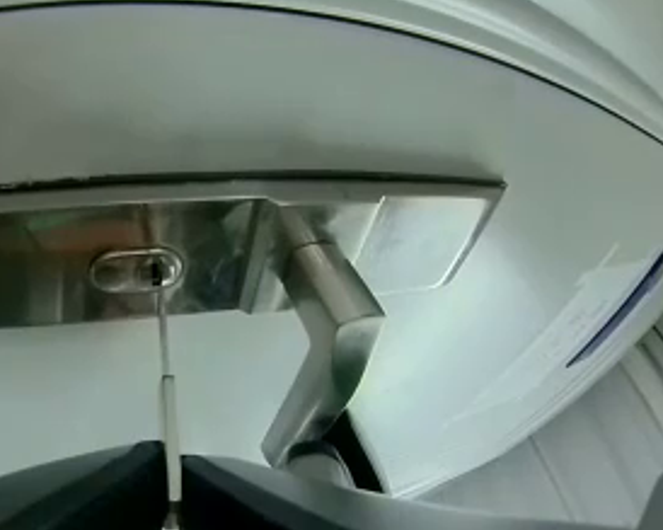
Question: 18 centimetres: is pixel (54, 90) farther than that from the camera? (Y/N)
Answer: N

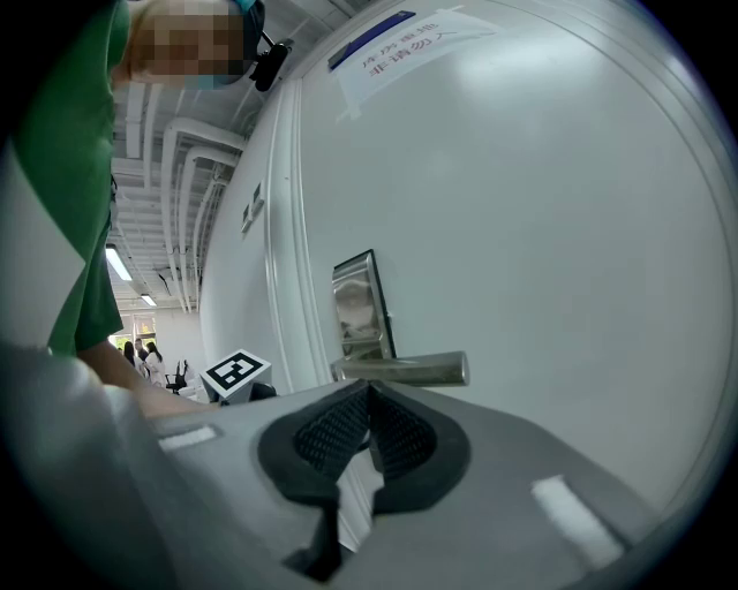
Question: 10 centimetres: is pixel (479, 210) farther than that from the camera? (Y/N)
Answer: Y

